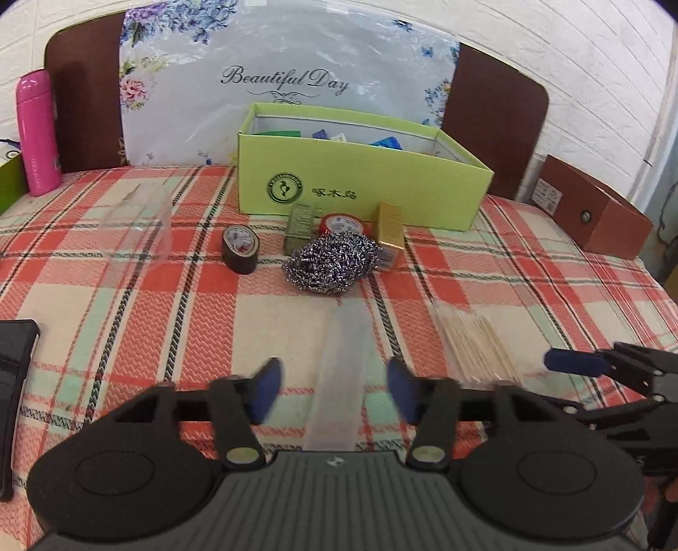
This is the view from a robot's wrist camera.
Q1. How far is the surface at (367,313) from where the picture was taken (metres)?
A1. Approx. 0.241 metres

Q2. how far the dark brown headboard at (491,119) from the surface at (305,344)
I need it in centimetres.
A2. Approx. 47.0 centimetres

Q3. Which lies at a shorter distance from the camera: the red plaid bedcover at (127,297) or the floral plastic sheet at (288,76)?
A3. The red plaid bedcover

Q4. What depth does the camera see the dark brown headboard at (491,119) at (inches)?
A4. Approx. 16.5 inches

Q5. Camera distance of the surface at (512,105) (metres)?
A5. Approx. 0.403 metres

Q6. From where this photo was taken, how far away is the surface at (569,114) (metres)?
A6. Approx. 0.430 metres

